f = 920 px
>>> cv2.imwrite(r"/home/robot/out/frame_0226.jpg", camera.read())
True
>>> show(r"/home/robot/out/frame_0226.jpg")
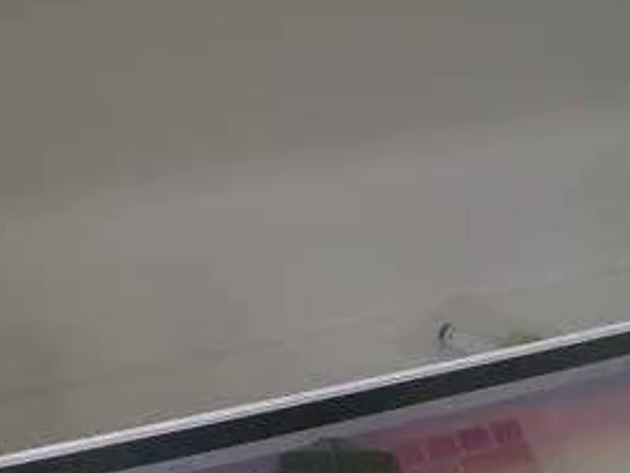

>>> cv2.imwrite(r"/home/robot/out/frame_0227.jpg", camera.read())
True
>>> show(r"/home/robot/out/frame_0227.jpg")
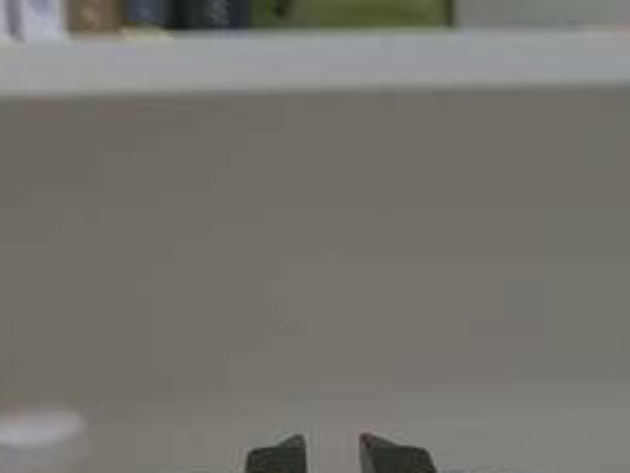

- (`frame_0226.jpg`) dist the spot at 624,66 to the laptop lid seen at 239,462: 0.50 m
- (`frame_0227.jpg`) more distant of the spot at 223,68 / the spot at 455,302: the spot at 455,302
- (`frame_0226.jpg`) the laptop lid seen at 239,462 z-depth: 0.25 m
